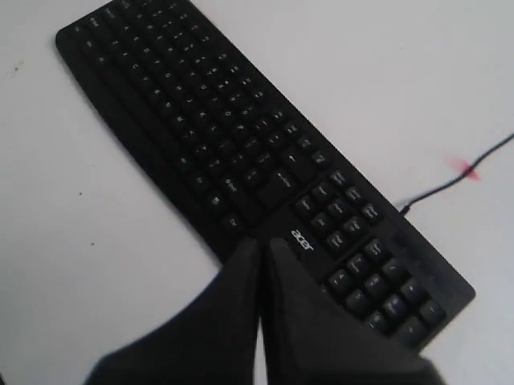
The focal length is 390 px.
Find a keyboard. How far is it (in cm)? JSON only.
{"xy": [217, 136], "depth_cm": 35.7}
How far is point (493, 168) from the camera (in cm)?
37.2
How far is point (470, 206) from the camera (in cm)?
35.7
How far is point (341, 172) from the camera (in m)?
0.342
